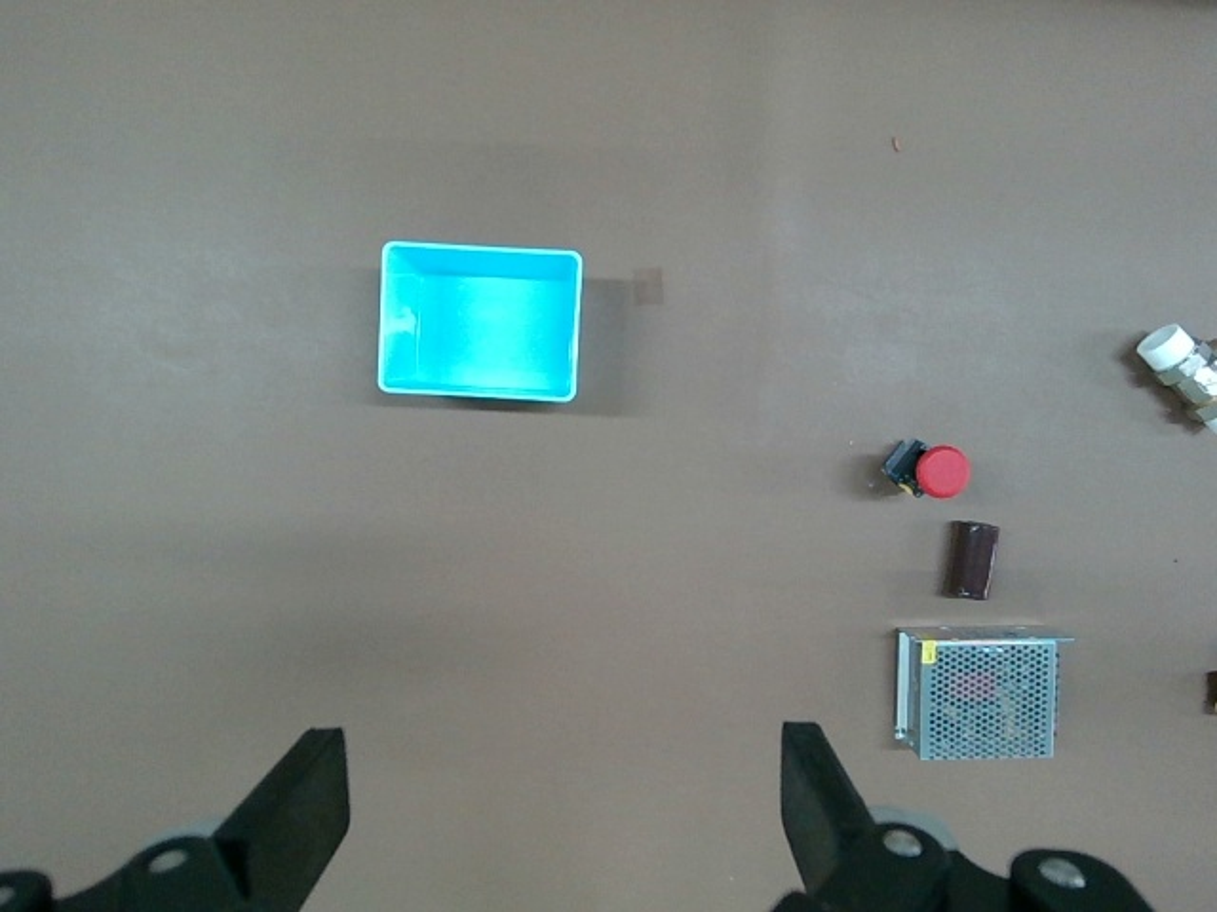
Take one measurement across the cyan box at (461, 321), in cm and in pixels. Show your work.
True span ≈ 15.1 cm
Endpoints: (380, 317), (579, 327)
Span in the image = √((579 - 380)² + (327 - 317)²) = 199 px
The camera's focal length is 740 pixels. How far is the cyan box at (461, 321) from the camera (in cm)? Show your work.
Distance from the camera = focal length · true span / span in the image = 740 · 15.1 / 199 = 56.2 cm
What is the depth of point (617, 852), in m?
0.629
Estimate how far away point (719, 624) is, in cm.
61.5
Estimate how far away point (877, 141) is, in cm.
58.8
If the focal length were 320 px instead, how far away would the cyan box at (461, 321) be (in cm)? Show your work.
Distance from the camera = focal length · true span / span in the image = 320 · 15.1 / 199 = 24.3 cm
